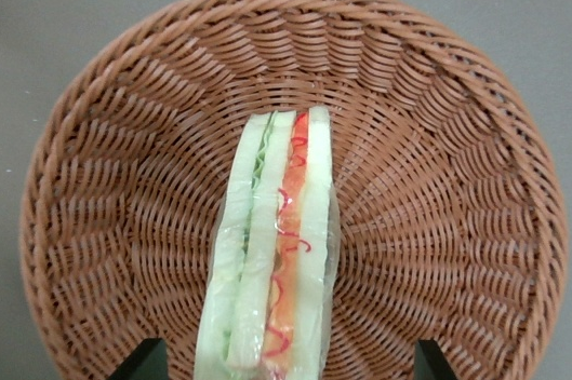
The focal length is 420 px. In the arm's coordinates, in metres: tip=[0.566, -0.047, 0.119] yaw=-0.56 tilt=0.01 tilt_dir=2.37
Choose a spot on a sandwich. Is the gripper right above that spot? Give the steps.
Sandwich: at (270, 260)
Going straight down, the gripper lands at: (294, 345)
Gap right in the image ~ -0.011 m
Gap up in the image ~ 0.030 m
Image right, in the arm's axes = (cos(yaw), sin(yaw)) = (cos(-0.56), sin(-0.56)) = (0.847, -0.531)
Image up, in the arm's axes = (-sin(yaw), cos(yaw)) = (0.531, 0.847)
Move = gap right * image right + gap up * image up = -0.011 * (0.847, -0.531) + 0.030 * (0.531, 0.847) = (0.007, 0.031) m
Goal = tip + move = (0.566, -0.047) + (0.007, 0.031) = (0.573, -0.016) m
Length of the move = sqrt(0.007**2 + 0.031**2) = 0.032 m
Lined up (within 0.02 m)? 0.032 >= 0.02, so no
